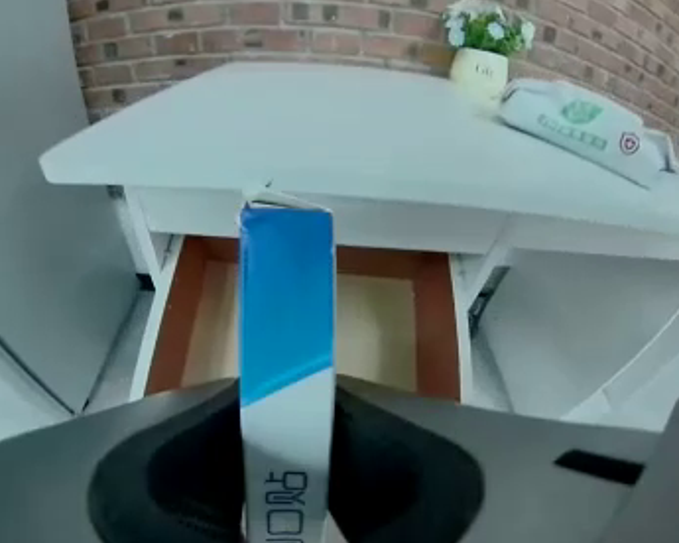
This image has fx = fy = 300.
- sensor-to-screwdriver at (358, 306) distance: Not in this picture.
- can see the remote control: No.
